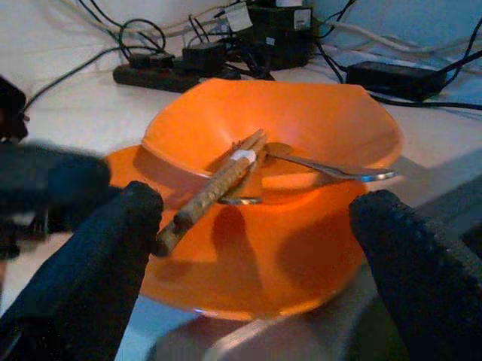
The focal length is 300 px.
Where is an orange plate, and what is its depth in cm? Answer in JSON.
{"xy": [334, 124], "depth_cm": 27.8}
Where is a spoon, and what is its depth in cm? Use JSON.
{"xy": [342, 174], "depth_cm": 16.8}
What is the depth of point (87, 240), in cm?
6.8
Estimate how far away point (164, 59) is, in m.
0.55
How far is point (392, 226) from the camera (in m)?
0.08
